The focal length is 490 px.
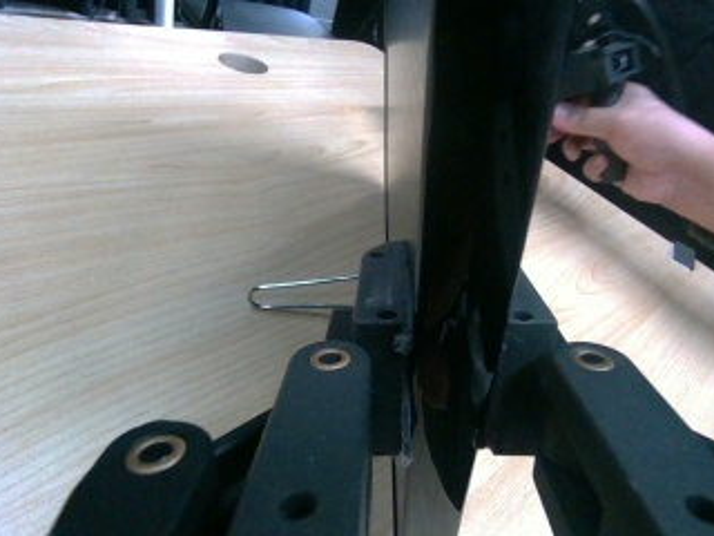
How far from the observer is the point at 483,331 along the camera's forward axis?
0.232ft

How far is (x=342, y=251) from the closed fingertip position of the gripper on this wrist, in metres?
0.198

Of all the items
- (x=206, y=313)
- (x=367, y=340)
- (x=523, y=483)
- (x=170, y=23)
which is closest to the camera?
(x=367, y=340)

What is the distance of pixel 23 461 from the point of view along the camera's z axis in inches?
6.77

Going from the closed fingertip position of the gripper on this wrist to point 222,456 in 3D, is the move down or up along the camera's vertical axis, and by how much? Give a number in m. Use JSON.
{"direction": "down", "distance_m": 0.018}

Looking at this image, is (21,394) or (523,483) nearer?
(21,394)

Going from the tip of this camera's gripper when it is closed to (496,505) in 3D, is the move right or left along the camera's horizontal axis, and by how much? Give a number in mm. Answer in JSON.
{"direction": "right", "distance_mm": 42}

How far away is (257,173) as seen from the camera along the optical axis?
0.350 metres

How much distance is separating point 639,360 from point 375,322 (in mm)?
294

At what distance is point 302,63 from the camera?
1.811ft

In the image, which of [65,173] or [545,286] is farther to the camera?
[545,286]

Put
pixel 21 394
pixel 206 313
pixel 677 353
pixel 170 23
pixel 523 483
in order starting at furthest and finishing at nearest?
pixel 170 23, pixel 677 353, pixel 206 313, pixel 523 483, pixel 21 394

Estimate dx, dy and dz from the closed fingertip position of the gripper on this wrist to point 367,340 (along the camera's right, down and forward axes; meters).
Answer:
(-0.015, 0.004, -0.032)

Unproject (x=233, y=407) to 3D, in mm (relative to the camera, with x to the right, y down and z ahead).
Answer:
(-52, 59, 208)

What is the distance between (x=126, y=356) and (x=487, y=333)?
0.187 meters

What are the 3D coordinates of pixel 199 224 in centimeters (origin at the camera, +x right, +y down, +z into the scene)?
(-9.2, -2.6, 29.1)

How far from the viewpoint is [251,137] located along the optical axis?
0.387 m

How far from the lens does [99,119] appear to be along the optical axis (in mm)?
347

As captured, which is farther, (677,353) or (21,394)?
(677,353)

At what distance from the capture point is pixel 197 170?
33.2cm

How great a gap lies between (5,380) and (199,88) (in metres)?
0.309

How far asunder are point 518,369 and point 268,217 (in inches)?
10.06

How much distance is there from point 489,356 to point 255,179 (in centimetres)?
29.5

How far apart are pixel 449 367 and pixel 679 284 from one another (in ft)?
1.382

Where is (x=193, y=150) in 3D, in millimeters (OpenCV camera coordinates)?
(-115, -83, 349)

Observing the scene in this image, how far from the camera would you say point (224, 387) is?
8.42 inches

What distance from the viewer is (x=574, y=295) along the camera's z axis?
34.4 centimetres
